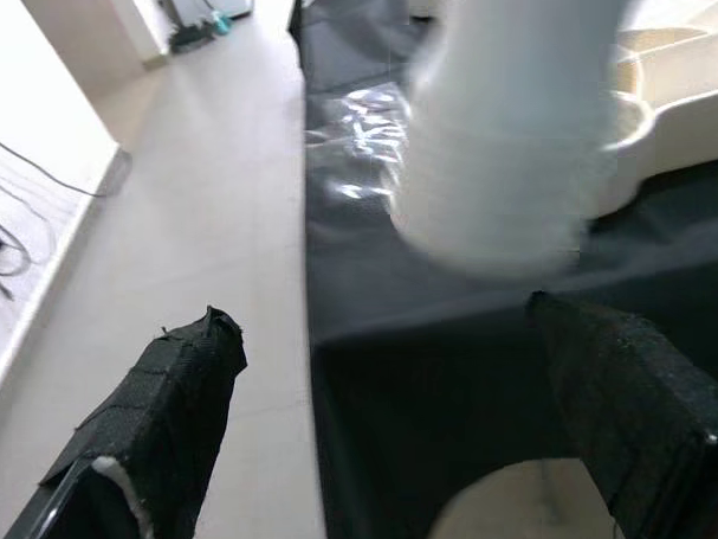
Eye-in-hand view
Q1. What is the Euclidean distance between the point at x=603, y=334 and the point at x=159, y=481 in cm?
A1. 7.3 cm.

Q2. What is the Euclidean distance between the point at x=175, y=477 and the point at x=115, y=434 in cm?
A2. 1.3 cm.

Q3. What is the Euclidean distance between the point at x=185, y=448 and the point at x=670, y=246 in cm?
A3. 18.6 cm.

